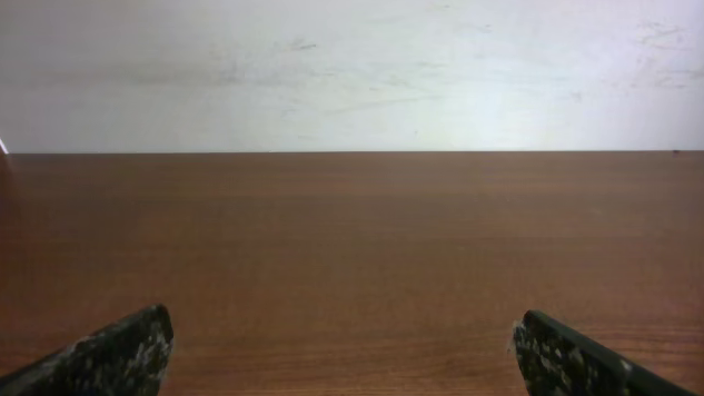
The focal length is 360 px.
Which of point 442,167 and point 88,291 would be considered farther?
point 442,167

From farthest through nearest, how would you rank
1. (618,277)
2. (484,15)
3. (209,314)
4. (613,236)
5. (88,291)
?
1. (484,15)
2. (613,236)
3. (618,277)
4. (88,291)
5. (209,314)

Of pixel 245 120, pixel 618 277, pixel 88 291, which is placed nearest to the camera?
pixel 88 291

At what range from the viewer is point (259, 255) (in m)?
0.385

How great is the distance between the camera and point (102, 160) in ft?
1.920

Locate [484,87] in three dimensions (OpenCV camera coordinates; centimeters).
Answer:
(21.3, -17.8, 58.0)

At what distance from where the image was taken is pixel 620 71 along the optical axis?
576mm

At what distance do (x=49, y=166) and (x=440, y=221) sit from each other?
606 millimetres

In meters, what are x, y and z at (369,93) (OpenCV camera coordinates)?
(0.028, -0.166, 0.578)

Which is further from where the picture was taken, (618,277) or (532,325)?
(618,277)

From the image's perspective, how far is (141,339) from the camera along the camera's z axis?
80 millimetres

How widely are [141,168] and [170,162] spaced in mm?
42

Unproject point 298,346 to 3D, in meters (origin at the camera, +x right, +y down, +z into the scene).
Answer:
(-0.043, 0.118, 0.287)

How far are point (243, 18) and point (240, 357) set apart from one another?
1.496ft

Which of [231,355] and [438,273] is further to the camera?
[438,273]

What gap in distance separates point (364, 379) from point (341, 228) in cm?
19.3

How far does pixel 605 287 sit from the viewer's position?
13.70 inches

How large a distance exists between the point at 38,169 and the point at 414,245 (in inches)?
22.98

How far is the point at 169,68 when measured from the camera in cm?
54.7

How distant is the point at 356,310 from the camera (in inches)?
12.57

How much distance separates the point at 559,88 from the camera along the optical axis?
58.5 centimetres

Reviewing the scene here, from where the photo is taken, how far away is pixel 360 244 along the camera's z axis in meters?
0.403

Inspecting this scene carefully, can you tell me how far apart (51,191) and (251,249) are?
33.1cm
